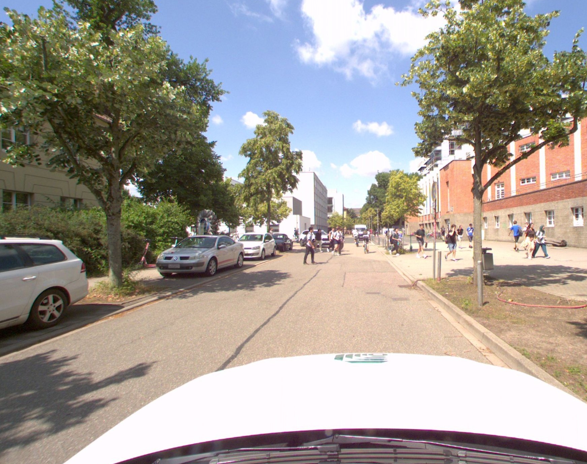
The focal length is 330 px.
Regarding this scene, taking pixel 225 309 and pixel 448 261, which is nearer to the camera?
pixel 225 309

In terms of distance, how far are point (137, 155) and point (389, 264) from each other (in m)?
10.7

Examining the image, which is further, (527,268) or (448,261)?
(448,261)

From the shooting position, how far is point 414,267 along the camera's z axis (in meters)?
13.1

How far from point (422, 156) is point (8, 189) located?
56.3 feet

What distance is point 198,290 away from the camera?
373 inches

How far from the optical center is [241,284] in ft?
33.8

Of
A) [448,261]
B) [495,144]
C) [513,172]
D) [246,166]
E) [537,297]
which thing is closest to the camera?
[537,297]

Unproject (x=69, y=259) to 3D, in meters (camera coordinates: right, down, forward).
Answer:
(-3.86, 0.48, 6.73)

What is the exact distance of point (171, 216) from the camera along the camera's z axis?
18114 mm

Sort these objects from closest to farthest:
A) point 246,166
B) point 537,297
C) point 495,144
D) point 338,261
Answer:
point 537,297
point 495,144
point 338,261
point 246,166

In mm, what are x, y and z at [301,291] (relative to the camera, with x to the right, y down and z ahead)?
(282, 1558, 8842)

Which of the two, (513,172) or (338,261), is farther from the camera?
(513,172)

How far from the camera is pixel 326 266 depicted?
48.6ft

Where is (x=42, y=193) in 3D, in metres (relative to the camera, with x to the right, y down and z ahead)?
(-11.41, -1.79, 17.98)

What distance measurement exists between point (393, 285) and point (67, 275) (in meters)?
7.42

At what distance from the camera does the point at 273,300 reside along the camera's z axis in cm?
771

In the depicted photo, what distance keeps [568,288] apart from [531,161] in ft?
93.7

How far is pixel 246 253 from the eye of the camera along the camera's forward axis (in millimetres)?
17304

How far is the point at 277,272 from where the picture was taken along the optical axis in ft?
42.4

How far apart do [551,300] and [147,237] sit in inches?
631

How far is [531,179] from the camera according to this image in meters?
27.9

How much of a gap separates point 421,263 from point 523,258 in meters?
4.80
